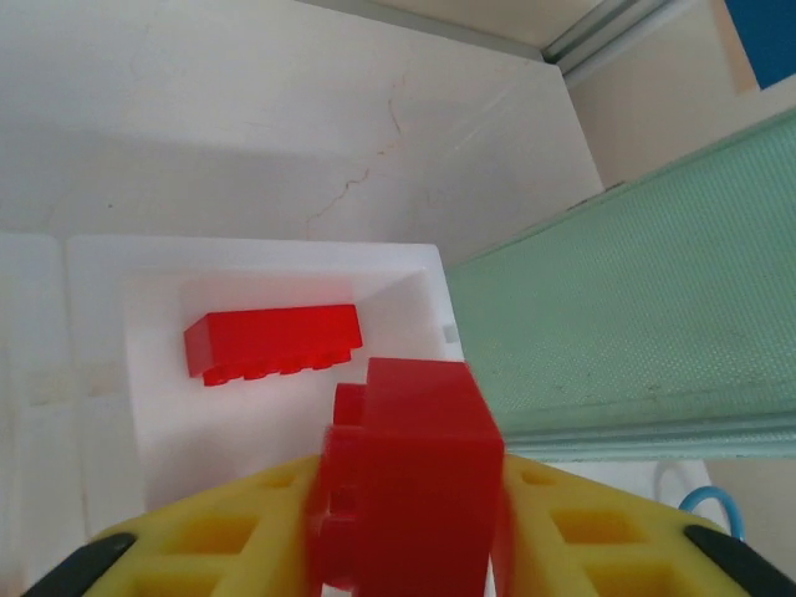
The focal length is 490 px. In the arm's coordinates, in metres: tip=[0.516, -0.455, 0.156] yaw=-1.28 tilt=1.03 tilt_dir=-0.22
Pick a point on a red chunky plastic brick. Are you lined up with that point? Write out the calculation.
Red chunky plastic brick: at (404, 479)
Spot straight below the gripper: (203, 491)
Gap right in the image ≈ -0.014 m, after correcting for the viewing angle (in raw pixels, the point is right of the landing spot)
Gap up in the image ≈ -0.001 m
Image right, in the arm's axes = (cos(yaw), sin(yaw)) = (cos(-1.28), sin(-1.28)) = (0.287, -0.958)
Image up, in the arm's axes = (-sin(yaw), cos(yaw)) = (0.958, 0.287)
Move = gap right × image right + gap up × image up = -0.014 × (0.287, -0.958) + (-0.001) × (0.958, 0.287) = (-0.005, 0.013) m
New position = tip + move = (0.516, -0.455) + (-0.005, 0.013) = (0.511, -0.442) m
Distance to move = √((-0.005)² + 0.013²) = 0.014 m
Lined up (within 0.02 m)? 0.014 < 0.02, so yes
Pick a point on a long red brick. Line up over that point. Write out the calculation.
Long red brick: at (274, 342)
Spot straight below the gripper: (203, 491)
Gap right in the image ≈ 0.010 m
Gap up in the image ≈ 0.052 m
Image right, in the arm's axes = (cos(yaw), sin(yaw)) = (cos(-1.28), sin(-1.28)) = (0.287, -0.958)
Image up, in the arm's axes = (-sin(yaw), cos(yaw)) = (0.958, 0.287)
Move = gap right × image right + gap up × image up = 0.010 × (0.287, -0.958) + 0.052 × (0.958, 0.287) = (0.053, 0.005) m
New position = tip + move = (0.516, -0.455) + (0.053, 0.005) = (0.569, -0.450) m
Distance to move = √(0.053² + 0.005²) = 0.053 m
Lined up to begin with (within 0.02 m)? 0.053 ≥ 0.02, so no
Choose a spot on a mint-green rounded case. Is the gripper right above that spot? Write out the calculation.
Mint-green rounded case: at (634, 299)
Spot straight below the gripper: (203, 491)
Gap right in the image ≈ 0.097 m
Gap up in the image ≈ 0.059 m
Image right, in the arm's axes = (cos(yaw), sin(yaw)) = (cos(-1.28), sin(-1.28)) = (0.287, -0.958)
Image up, in the arm's axes = (-sin(yaw), cos(yaw)) = (0.958, 0.287)
Move = gap right × image right + gap up × image up = 0.097 × (0.287, -0.958) + 0.059 × (0.958, 0.287) = (0.084, -0.076) m
New position = tip + move = (0.516, -0.455) + (0.084, -0.076) = (0.600, -0.531) m
Distance to move = √(0.084² + (-0.076)²) = 0.113 m
Lined up (within 0.02 m)? 0.113 ≥ 0.02, so no
